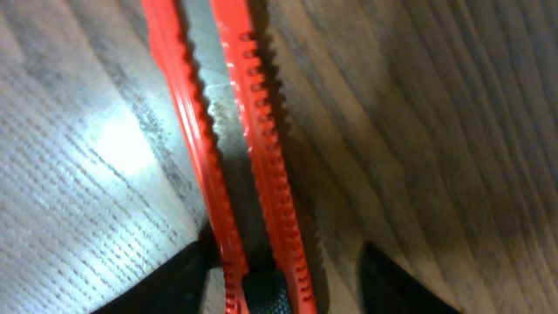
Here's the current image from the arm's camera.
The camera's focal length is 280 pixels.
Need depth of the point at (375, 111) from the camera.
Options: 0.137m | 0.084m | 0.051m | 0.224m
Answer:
0.084m
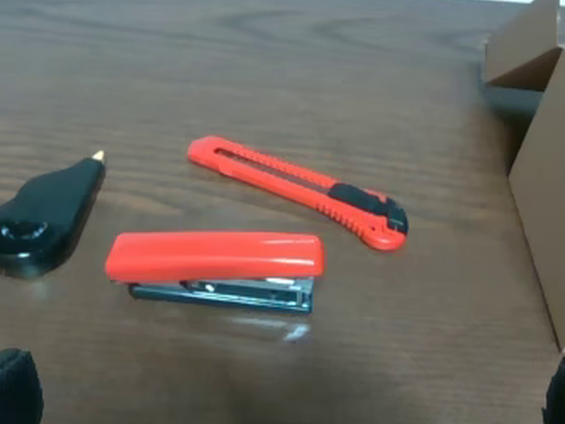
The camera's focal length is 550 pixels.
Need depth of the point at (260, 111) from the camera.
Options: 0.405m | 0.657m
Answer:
0.405m
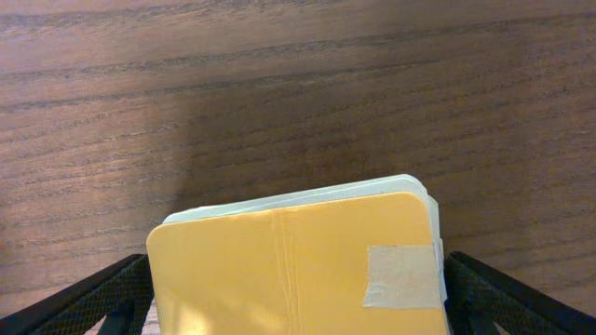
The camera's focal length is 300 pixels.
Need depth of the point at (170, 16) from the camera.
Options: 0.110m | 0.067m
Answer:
0.110m
